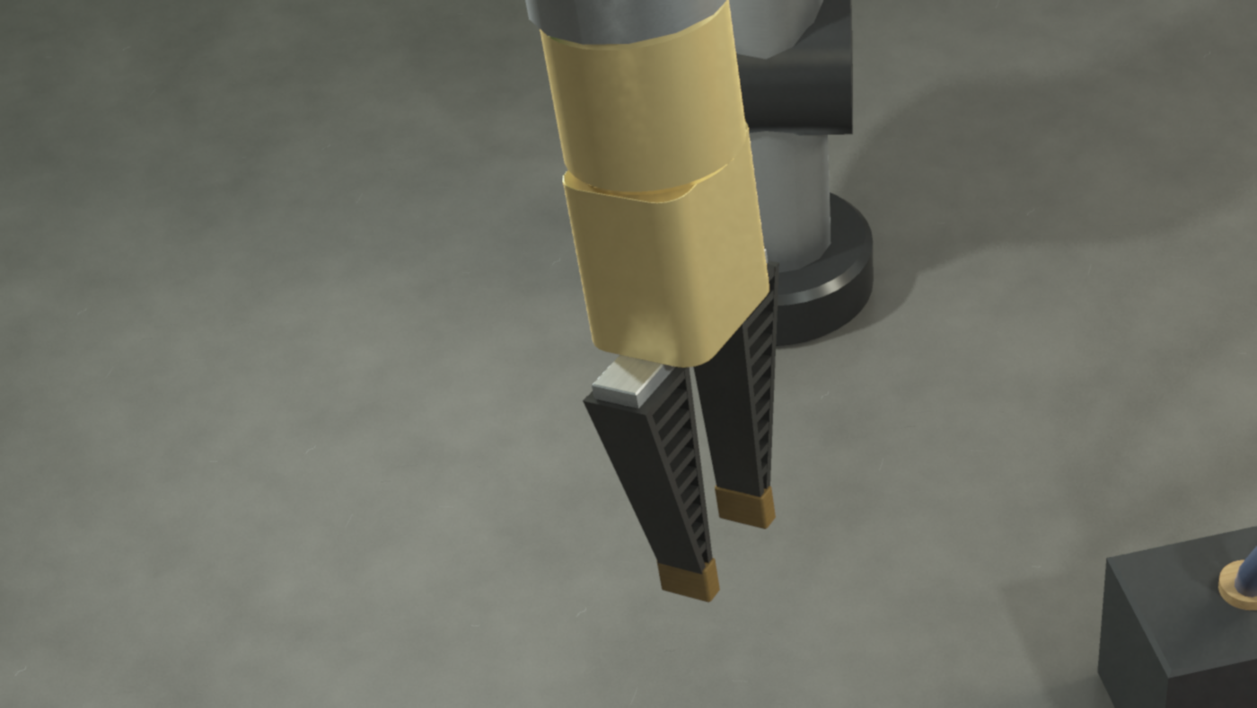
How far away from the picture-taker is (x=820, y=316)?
1.229 metres

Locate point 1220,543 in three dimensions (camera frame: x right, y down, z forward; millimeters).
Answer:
(254, 81, 1004)

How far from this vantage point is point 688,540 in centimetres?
76.9

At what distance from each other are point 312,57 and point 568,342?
339 millimetres

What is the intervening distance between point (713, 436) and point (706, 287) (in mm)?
99

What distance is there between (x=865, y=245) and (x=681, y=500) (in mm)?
511

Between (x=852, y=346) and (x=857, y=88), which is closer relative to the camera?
(x=852, y=346)

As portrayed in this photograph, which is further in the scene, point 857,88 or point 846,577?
point 857,88

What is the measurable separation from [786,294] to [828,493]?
0.120 meters

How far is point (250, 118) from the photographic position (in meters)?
1.441

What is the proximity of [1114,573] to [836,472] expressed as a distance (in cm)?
20.1

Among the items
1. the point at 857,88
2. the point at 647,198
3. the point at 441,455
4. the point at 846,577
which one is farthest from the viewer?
the point at 857,88

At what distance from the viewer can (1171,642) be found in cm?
96.4

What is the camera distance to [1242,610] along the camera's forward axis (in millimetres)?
974

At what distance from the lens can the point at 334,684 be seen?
108.7 centimetres

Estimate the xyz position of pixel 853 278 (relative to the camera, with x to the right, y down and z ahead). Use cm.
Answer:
(11.8, -4.0, 123.0)

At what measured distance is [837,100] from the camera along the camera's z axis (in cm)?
114.5

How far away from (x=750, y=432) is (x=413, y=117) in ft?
2.228

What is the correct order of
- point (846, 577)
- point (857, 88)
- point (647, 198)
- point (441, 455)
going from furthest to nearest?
1. point (857, 88)
2. point (441, 455)
3. point (846, 577)
4. point (647, 198)

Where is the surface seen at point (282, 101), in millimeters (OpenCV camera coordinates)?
(-215, -157, 1453)

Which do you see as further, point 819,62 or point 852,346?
point 852,346

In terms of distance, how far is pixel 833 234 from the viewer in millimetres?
1253

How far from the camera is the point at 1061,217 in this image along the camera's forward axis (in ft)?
4.279
